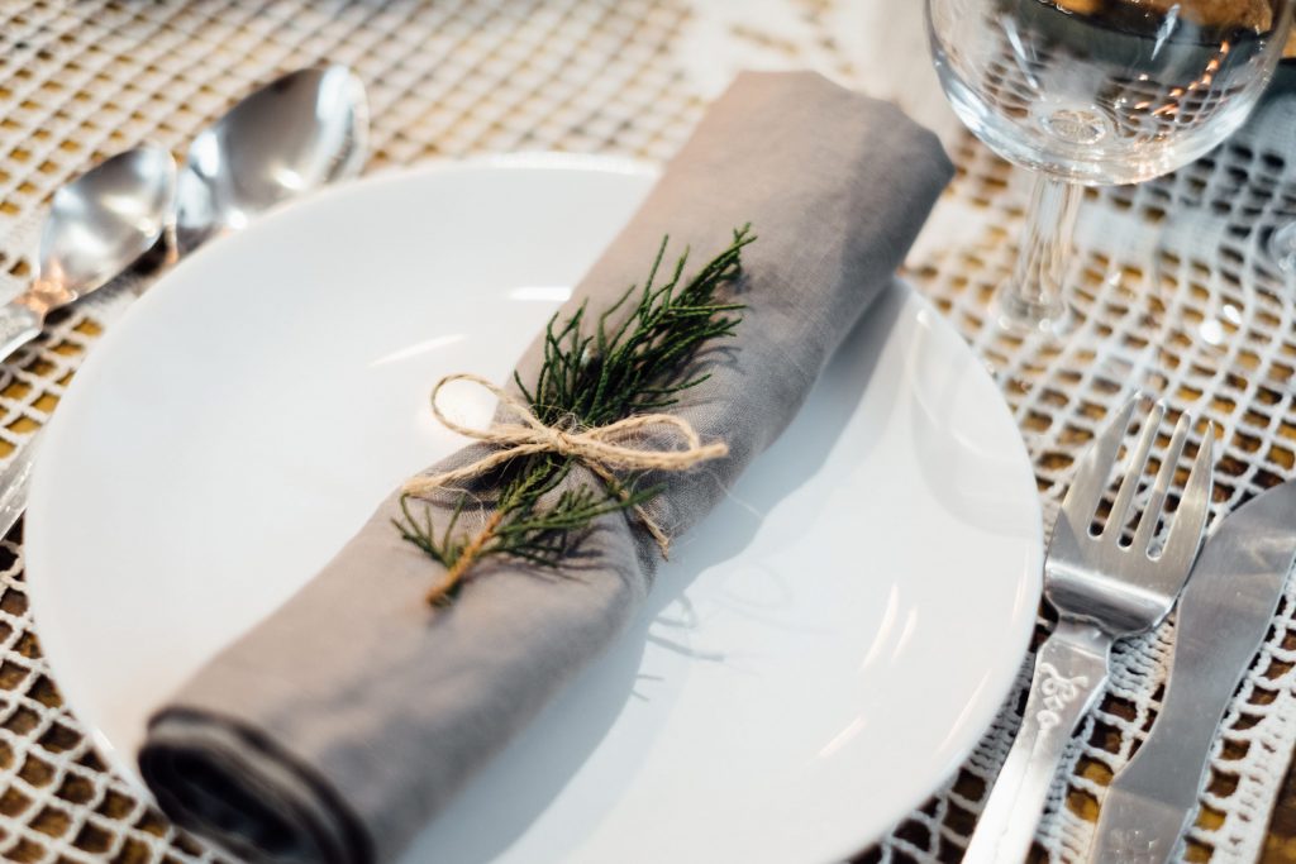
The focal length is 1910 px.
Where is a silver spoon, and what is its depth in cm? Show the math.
Pixel: (271, 152)
Opposite edges: (176, 219), (363, 86)
Apparent size = sqrt((363 - 176)^2 + (219 - 86)^2) = 229 px
Physical size ≈ 6.4 cm
Depth = focal length * physical size / apparent size = 1910 * 6.4 / 229 = 53.4 cm
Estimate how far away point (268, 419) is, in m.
0.46
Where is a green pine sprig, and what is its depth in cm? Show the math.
Pixel: (587, 400)
Opposite edges: (432, 602), (748, 224)
Apparent size = sqrt((748 - 432)^2 + (602 - 224)^2) = 493 px
Physical size ≈ 11.1 cm
Depth = focal length * physical size / apparent size = 1910 * 11.1 / 493 = 43.0 cm
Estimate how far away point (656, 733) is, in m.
0.41
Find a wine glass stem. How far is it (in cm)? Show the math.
Pixel: (1042, 259)
Opposite edges: (1028, 329), (1059, 180)
Apparent size = sqrt((1059 - 1028)^2 + (329 - 180)^2) = 152 px
Physical size ≈ 4.0 cm
Depth = focal length * physical size / apparent size = 1910 * 4.0 / 152 = 50.3 cm
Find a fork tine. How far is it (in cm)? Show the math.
Pixel: (1192, 507)
Opposite edges: (1175, 568), (1213, 424)
Apparent size = sqrt((1213 - 1175)^2 + (568 - 424)^2) = 149 px
Physical size ≈ 3.5 cm
Depth = focal length * physical size / apparent size = 1910 * 3.5 / 149 = 44.9 cm
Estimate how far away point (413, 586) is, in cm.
39.2
